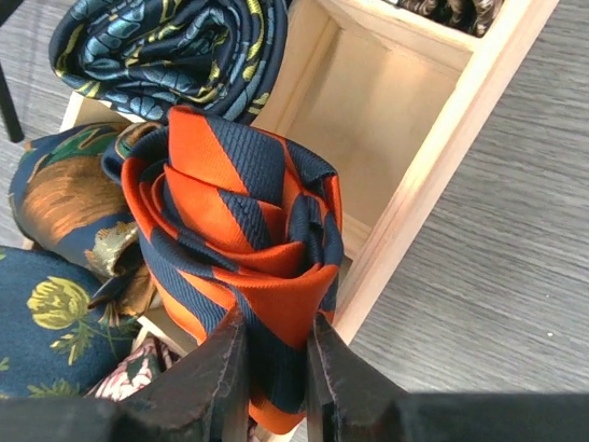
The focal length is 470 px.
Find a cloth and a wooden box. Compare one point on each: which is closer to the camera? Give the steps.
Cloth: pixel (145, 54), depth: about 16.9 cm
Wooden box: pixel (392, 83), depth: about 19.4 cm
Compare the depths: 16.9 < 19.4
Answer: cloth
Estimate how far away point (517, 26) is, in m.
0.14
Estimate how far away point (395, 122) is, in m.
0.20
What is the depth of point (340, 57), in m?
0.20
